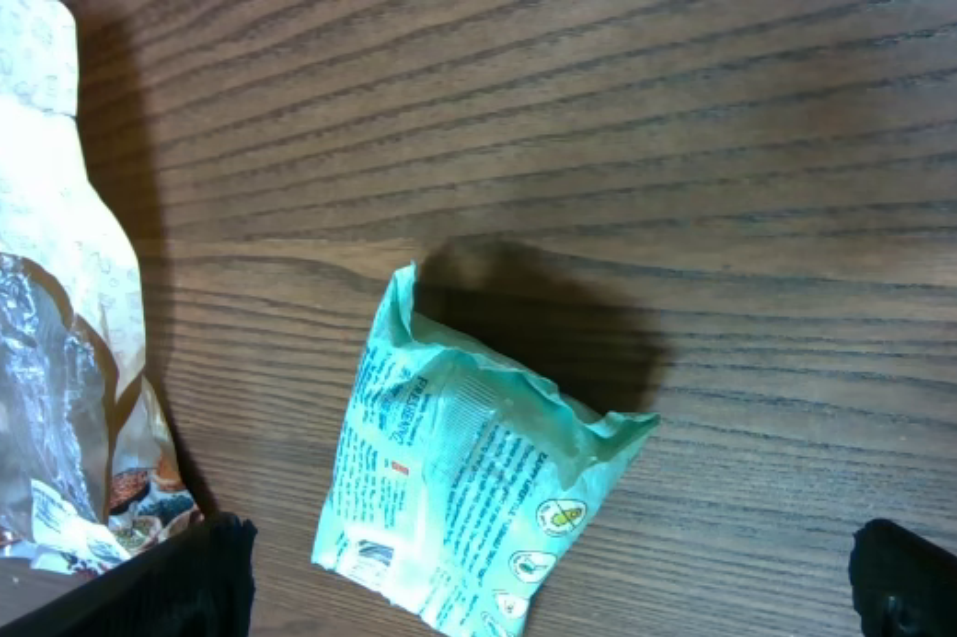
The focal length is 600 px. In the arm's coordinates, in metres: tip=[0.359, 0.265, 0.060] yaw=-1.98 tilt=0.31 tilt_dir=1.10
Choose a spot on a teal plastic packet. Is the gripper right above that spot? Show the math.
Teal plastic packet: at (481, 463)
Where the gripper would land: (647, 367)
Gap right in the image ≈ -0.033 m
Gap up in the image ≈ -0.015 m
Image right, in the arm's axes = (cos(yaw), sin(yaw)) = (cos(-1.98), sin(-1.98)) = (-0.398, -0.917)
Image up, in the arm's axes = (-sin(yaw), cos(yaw)) = (0.917, -0.398)
Move = gap right × image right + gap up × image up = -0.033 × (-0.398, -0.917) + (-0.015) × (0.917, -0.398) = (-0.001, 0.036) m
Target = tip + move = (0.359, 0.265) + (-0.001, 0.036) = (0.358, 0.301) m
Distance to move = √((-0.001)² + 0.036²) = 0.036 m
Lined up (within 0.02 m)? 0.036 ≥ 0.02, so no
